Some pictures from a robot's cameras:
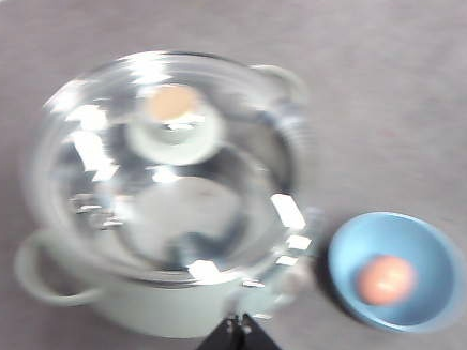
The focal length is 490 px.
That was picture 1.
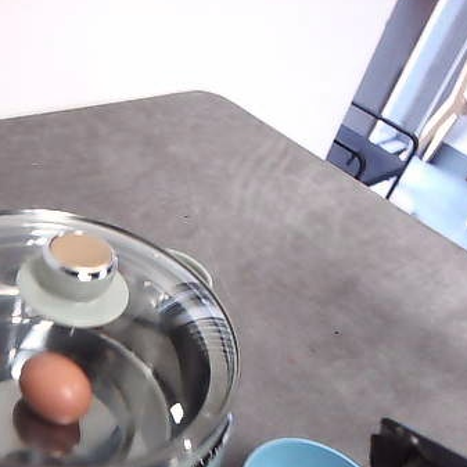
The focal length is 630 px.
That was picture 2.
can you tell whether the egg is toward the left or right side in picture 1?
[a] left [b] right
[b] right
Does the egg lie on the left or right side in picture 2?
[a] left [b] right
[a] left
